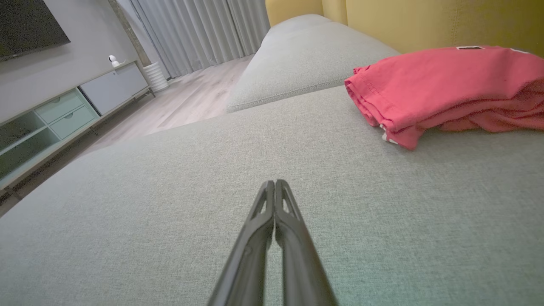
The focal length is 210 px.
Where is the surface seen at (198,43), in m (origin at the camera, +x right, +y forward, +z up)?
(-1.212, 3.404, 2.078)

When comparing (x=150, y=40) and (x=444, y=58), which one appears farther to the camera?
(x=150, y=40)

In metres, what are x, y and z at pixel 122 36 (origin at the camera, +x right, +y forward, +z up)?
(-2.028, 2.735, 1.804)

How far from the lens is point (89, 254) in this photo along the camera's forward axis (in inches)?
8.98

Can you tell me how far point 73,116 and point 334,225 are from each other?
250.9 centimetres

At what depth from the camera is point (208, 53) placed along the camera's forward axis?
11.462 ft

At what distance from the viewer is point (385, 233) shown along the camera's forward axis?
158 mm

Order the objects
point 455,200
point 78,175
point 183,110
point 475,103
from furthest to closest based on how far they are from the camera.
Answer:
point 183,110 → point 78,175 → point 475,103 → point 455,200

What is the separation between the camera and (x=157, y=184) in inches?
11.28

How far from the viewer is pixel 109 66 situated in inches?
97.72

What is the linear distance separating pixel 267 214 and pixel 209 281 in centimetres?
12.5

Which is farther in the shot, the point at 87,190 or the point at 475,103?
the point at 87,190

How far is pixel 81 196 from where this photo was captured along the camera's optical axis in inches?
13.16

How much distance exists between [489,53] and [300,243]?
0.278 meters

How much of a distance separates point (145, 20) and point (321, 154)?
4.335m

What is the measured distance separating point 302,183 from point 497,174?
0.163 meters

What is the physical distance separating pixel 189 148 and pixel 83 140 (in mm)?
2691

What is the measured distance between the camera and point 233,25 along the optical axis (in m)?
3.201

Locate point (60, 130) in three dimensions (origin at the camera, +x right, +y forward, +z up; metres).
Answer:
(-1.782, 1.693, 0.330)

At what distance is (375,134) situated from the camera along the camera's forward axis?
0.241 meters

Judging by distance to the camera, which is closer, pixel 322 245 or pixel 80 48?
pixel 322 245

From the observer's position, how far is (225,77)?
2579 mm

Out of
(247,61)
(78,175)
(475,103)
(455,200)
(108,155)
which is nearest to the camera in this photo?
(455,200)
